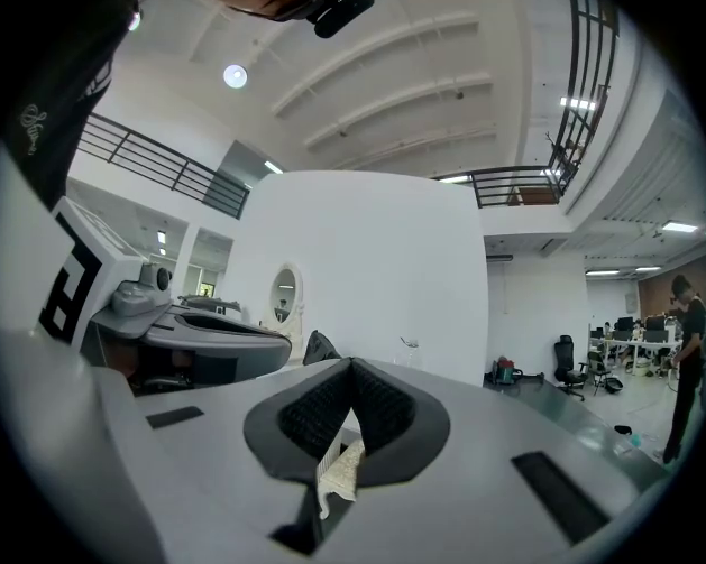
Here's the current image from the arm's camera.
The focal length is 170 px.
**how far the spot at pixel x=399, y=123 from the spot at pixel x=266, y=138
Use metres. Just the number.**
3.52

**Quick one: how much further out is the spot at pixel x=383, y=163 than the spot at pixel x=365, y=292 (metres)? Just the number.**
3.43

**Find out if the spot at pixel x=358, y=321 is farther than 1.9 meters from the camera**
no

**Tell me whether the spot at pixel x=266, y=138 is closer to the camera than the spot at pixel x=202, y=225.**
no

**Could you estimate how far the spot at pixel x=335, y=260 is from the camera (metres)? Just the number.**
1.42

**Does the spot at pixel x=399, y=123 sit beyond the 2.1 meters mark from the camera?**
yes

